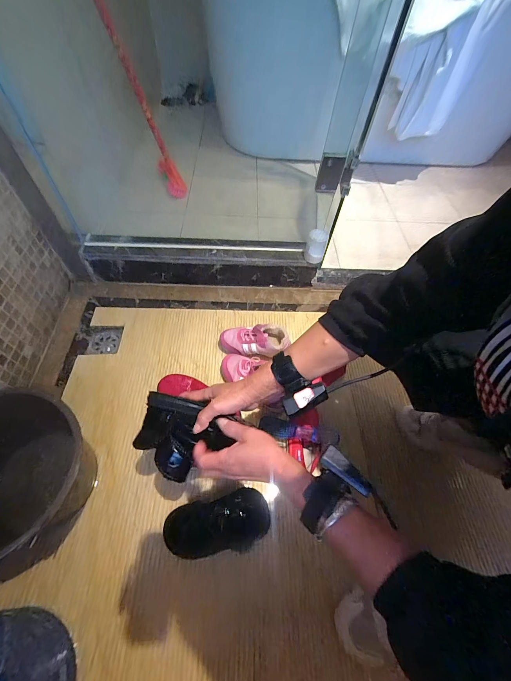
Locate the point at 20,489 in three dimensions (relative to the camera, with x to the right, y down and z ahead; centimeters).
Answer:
(-48.5, 30.8, 58.1)

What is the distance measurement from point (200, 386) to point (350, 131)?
64.20 inches

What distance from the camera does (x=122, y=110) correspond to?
1.08 meters

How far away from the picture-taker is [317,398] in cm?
42.2

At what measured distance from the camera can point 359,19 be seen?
3.025 feet

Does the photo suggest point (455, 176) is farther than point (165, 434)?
Yes

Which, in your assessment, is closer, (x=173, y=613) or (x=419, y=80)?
(x=173, y=613)

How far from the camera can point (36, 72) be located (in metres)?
0.97

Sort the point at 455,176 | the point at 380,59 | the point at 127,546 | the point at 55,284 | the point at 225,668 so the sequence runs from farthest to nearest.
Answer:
the point at 455,176 → the point at 380,59 → the point at 55,284 → the point at 127,546 → the point at 225,668

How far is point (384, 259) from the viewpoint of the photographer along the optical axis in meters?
1.05

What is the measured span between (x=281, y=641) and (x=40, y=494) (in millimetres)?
553

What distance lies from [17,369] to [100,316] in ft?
0.83

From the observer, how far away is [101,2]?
2.507 ft

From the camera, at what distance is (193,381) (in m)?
0.74

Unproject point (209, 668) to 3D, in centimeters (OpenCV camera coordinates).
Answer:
(-7.9, 55.8, 48.1)

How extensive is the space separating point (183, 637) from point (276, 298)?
821mm

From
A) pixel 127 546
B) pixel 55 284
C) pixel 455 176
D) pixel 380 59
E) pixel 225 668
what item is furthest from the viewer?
pixel 455 176

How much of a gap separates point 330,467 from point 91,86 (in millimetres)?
1421

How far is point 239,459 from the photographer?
0.38 m

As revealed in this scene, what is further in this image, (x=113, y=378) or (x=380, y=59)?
(x=380, y=59)

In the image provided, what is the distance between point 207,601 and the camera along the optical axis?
52.7 centimetres

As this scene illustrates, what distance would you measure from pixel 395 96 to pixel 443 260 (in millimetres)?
1176

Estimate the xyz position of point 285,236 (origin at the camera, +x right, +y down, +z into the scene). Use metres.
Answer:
(0.132, -0.457, 1.240)
